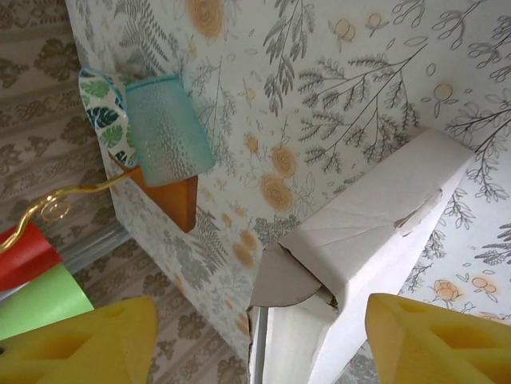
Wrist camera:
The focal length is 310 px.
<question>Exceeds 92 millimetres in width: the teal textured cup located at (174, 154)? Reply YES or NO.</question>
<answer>NO</answer>
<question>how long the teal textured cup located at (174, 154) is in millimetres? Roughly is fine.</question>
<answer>roughly 98 millimetres</answer>
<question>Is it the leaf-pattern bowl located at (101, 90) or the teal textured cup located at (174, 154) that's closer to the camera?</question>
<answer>the teal textured cup</answer>
